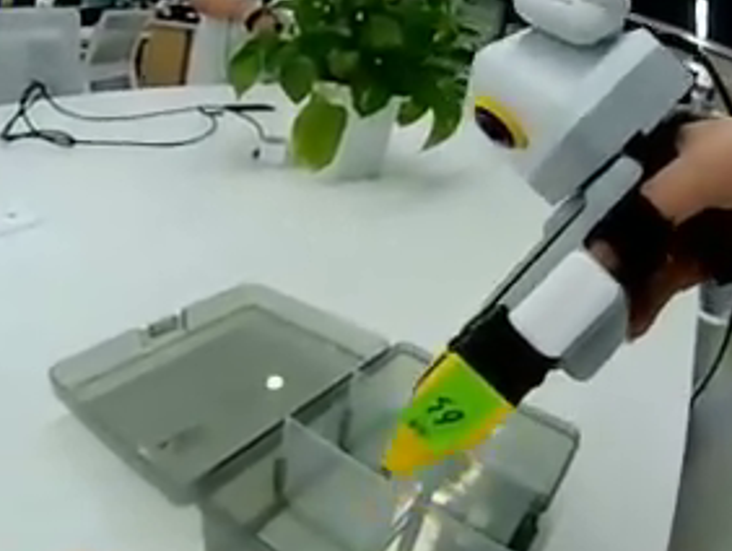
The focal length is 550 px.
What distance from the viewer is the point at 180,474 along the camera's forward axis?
0.208 meters

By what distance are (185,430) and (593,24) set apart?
238 mm

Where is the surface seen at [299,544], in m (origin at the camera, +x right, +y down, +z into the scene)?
(-0.032, 0.119, 0.222)

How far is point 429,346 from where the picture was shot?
40.0cm

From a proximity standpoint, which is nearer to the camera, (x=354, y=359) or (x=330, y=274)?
(x=354, y=359)

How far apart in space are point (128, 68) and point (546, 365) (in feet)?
10.339

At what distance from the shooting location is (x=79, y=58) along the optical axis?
1.018m

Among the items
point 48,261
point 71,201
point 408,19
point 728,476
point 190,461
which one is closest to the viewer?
point 190,461

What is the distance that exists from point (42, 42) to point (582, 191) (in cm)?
119.5

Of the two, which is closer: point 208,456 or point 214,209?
point 208,456

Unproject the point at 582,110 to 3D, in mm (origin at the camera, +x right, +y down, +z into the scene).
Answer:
(70, -56, 165)

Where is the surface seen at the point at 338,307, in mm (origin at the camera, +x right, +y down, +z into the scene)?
(-21, 25, 424)

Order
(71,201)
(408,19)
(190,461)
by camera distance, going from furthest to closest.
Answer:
1. (408,19)
2. (71,201)
3. (190,461)

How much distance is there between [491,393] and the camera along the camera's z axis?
0.170 m

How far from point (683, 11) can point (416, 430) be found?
6027 millimetres

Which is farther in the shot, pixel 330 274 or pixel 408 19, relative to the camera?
pixel 408 19

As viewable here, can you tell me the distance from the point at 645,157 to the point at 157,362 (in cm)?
25.4

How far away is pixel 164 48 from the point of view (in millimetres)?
4095

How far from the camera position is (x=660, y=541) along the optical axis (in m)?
0.250

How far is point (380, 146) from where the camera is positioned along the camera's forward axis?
76.5 cm

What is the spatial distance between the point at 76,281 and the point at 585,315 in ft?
1.204

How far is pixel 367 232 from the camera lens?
0.581 m

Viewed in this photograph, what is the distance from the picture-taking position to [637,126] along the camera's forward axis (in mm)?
167
